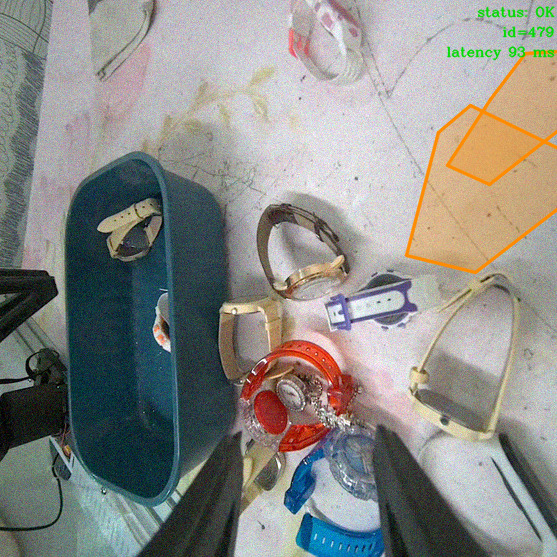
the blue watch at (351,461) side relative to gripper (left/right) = right
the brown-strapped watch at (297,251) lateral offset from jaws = left by 7 mm
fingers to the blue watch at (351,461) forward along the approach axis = 53 mm
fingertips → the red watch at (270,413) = 117 mm
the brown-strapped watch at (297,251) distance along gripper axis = 154 mm
